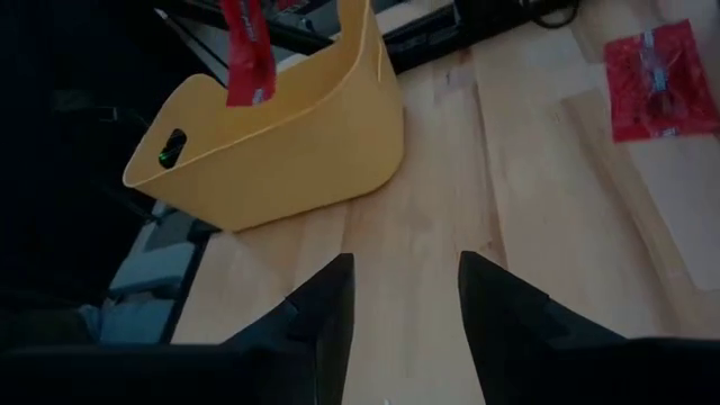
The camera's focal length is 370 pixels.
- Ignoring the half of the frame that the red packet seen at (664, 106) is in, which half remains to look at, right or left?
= left
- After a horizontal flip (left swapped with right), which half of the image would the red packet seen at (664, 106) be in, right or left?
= left
